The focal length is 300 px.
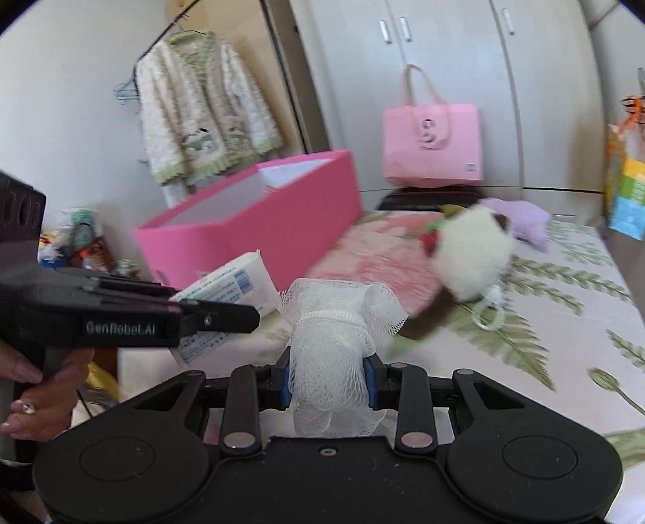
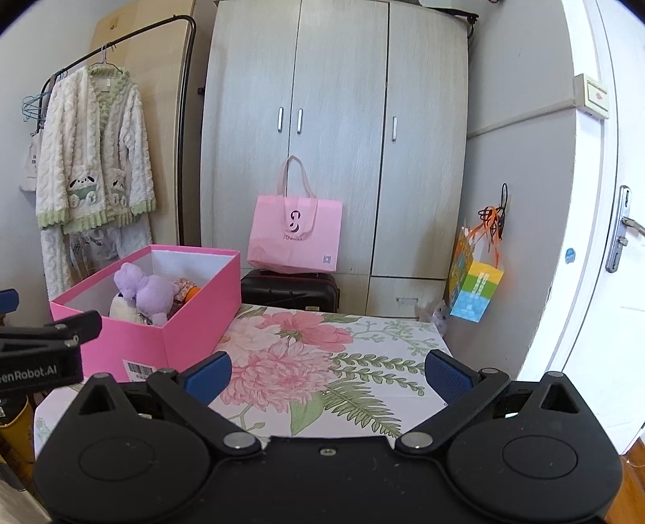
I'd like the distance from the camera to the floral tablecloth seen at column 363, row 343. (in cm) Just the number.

48.4

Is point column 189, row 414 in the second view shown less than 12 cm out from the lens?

Yes.

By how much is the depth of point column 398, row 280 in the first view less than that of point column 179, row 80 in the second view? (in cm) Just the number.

66.9

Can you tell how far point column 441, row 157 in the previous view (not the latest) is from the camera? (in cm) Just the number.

80.2

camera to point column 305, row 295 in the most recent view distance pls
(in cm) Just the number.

100.3

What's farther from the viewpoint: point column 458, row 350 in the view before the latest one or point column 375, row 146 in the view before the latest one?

point column 375, row 146 in the view before the latest one

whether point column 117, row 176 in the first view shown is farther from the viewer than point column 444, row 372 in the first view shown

Yes.

